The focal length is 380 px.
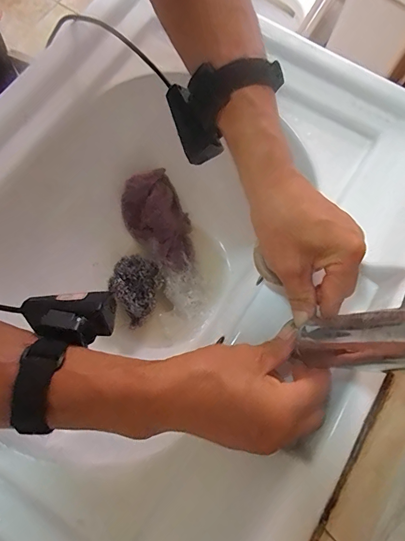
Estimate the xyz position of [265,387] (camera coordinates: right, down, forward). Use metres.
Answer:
(0.045, 0.084, 0.270)

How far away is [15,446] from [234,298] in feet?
0.998

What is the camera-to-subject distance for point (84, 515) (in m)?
0.324

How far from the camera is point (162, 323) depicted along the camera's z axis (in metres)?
0.501

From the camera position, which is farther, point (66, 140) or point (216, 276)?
point (66, 140)

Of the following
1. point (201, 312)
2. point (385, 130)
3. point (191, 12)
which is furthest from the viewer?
point (201, 312)

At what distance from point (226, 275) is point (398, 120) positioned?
0.920 ft

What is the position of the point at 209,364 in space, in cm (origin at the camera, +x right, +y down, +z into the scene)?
(0.5, 7.0, 27.8)

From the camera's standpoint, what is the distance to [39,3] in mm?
1468

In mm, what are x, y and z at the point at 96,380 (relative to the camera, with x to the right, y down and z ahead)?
(-72, 75, 257)

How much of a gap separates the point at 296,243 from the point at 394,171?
217 mm

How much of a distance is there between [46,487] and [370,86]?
53.4cm

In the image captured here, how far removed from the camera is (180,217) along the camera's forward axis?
1.739 feet

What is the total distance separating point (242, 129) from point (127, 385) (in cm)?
21.1

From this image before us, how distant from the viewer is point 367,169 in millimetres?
443

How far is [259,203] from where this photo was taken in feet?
0.995

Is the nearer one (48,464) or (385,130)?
(48,464)

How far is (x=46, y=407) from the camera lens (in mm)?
252

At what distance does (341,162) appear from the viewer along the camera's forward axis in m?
0.452

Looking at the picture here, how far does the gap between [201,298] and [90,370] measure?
269 mm

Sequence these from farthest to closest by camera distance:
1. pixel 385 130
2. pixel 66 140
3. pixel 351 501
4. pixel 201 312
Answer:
pixel 66 140, pixel 201 312, pixel 385 130, pixel 351 501

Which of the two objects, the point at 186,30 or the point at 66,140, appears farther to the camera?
the point at 66,140

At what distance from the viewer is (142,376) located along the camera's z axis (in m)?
0.265
